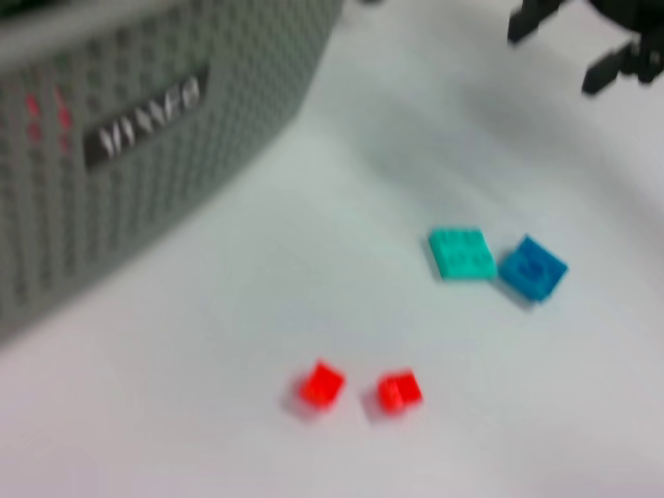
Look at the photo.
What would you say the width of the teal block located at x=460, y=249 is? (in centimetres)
3.3 centimeters
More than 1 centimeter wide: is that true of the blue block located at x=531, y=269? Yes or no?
yes
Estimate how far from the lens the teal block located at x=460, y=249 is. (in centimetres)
35.7 centimeters
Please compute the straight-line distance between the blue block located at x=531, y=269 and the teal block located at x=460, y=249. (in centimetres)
4.5 centimeters
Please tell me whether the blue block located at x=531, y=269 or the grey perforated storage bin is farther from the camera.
the blue block
